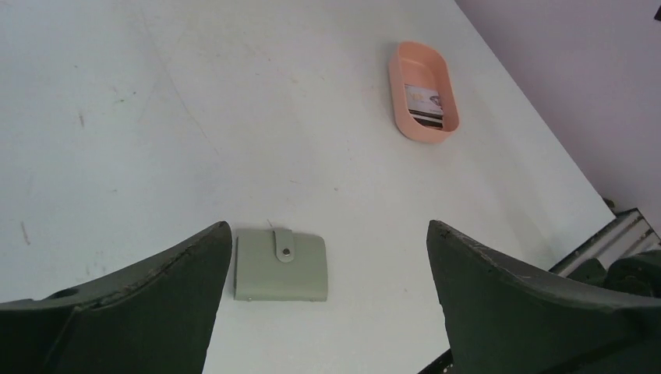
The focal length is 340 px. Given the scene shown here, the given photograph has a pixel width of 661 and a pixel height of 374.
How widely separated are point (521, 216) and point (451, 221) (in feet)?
0.481

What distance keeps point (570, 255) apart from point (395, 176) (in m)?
0.340

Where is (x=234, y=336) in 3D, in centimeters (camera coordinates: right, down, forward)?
(-10.3, 15.6, 34.9)

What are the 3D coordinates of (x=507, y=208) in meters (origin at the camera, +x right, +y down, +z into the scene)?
(0.293, 0.034, 0.559)

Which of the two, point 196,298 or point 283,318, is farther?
point 283,318

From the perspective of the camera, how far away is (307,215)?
0.434 meters

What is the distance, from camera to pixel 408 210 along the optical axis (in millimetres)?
489

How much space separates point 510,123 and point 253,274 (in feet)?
1.879

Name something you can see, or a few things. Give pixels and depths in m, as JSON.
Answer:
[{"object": "card holder", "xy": [281, 266], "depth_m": 0.383}]

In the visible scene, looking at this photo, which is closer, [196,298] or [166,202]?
[196,298]

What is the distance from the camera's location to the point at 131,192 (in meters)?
0.375

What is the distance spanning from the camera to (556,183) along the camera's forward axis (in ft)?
2.063

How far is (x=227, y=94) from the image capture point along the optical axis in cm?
47.1

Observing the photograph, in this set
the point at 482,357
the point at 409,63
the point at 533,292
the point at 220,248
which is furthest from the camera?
the point at 409,63

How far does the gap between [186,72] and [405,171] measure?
1.144 feet

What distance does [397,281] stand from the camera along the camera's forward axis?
436 mm

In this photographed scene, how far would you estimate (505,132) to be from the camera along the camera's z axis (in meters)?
0.640

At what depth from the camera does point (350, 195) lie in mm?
468
